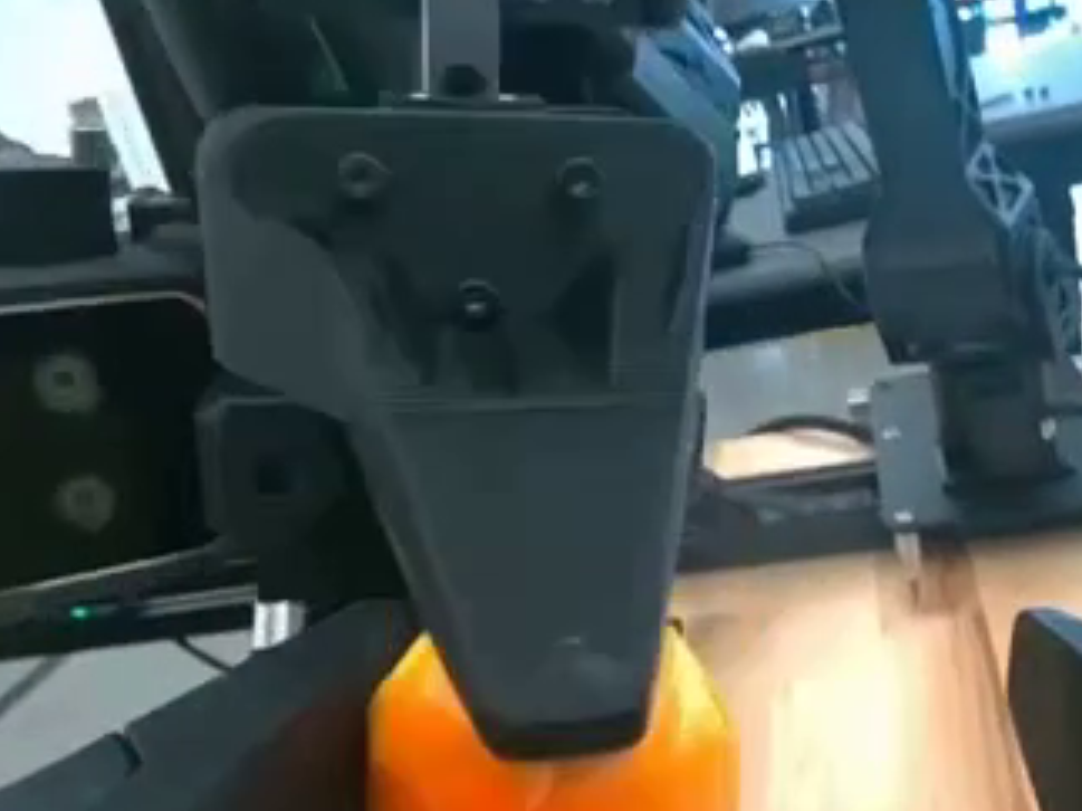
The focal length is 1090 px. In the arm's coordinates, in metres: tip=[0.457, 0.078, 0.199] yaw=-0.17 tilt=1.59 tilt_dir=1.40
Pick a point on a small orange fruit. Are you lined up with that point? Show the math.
Small orange fruit: at (551, 789)
Where the gripper would land if lowered vertically: (730, 642)
Error right in the picture ≈ -0.016 m
Error up in the picture ≈ -0.027 m
Picture right, in the arm's axes = (cos(yaw), sin(yaw)) = (cos(-0.17), sin(-0.17)) = (0.986, -0.169)
Picture up, in the arm's axes = (-sin(yaw), cos(yaw)) = (0.169, 0.986)
Move = error right × picture right + error up × picture up = -0.016 × (0.986, -0.169) + (-0.027) × (0.169, 0.986) = (-0.020, -0.024) m
Target = tip + move = (0.457, 0.078) + (-0.020, -0.024) = (0.437, 0.054) m
Distance to move = √((-0.020)² + (-0.024)²) = 0.031 m
Lined up (within 0.02 m)? 0.031 ≥ 0.02, so no
